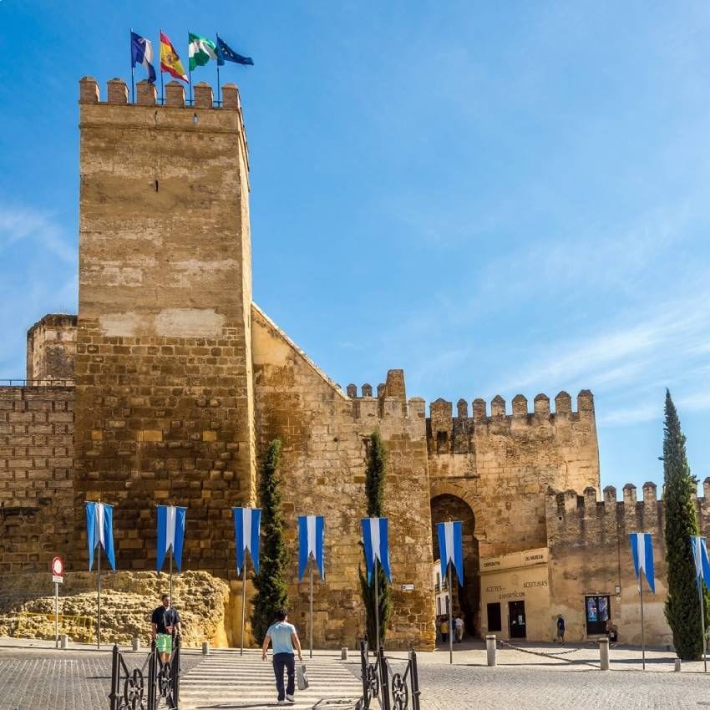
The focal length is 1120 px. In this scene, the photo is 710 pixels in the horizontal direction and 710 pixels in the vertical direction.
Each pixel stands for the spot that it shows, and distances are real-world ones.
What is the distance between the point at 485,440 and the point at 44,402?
505 inches

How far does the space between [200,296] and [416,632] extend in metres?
8.68

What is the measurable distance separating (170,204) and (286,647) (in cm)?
1336

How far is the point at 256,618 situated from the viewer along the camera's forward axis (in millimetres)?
22531

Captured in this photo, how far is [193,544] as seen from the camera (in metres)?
22.7

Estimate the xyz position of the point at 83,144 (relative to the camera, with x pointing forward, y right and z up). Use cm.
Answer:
(2364, -574, 447)

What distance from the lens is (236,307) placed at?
2369 centimetres

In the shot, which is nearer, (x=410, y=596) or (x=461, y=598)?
(x=410, y=596)

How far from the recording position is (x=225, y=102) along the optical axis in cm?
2469

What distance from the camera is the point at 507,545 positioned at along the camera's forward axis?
31.0m

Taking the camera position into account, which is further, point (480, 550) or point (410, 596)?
point (480, 550)

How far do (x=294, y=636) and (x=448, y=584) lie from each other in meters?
9.58

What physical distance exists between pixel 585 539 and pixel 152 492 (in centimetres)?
1205

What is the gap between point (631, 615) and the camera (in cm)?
2811

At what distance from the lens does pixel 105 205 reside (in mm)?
23453

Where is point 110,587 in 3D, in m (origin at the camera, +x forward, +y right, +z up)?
(20.64, -4.52, -4.30)

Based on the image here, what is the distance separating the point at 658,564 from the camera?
93.6 feet

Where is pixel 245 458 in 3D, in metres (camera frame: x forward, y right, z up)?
(23.17, -2.26, -2.14)

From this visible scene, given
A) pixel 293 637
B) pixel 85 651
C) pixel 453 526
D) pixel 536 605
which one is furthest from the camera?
pixel 536 605

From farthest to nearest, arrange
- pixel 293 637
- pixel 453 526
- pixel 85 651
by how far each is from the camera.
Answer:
pixel 453 526, pixel 85 651, pixel 293 637

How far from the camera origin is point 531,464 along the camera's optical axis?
31.4 meters

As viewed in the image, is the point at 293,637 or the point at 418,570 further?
the point at 418,570

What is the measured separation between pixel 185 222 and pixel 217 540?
6.73 meters
